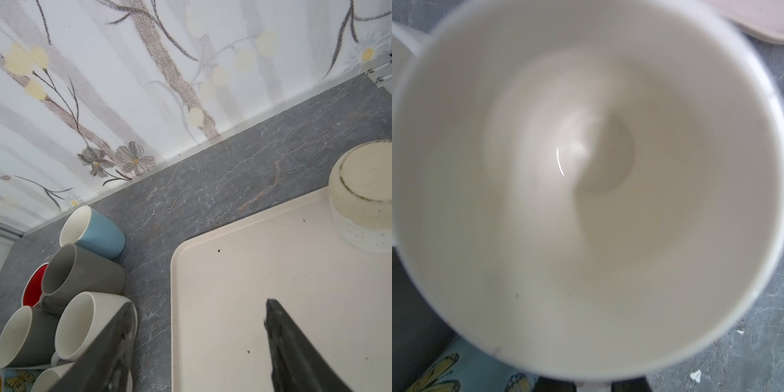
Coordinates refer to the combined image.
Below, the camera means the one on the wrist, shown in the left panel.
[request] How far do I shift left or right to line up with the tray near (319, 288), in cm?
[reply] Estimate: 14.7 cm to the right.
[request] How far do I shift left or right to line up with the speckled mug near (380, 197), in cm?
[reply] Estimate: 16.4 cm to the right.
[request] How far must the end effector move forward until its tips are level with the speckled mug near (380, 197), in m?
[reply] 0.110 m in the pointing direction.
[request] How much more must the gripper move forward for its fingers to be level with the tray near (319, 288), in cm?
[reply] 12.4 cm from the fingertips.
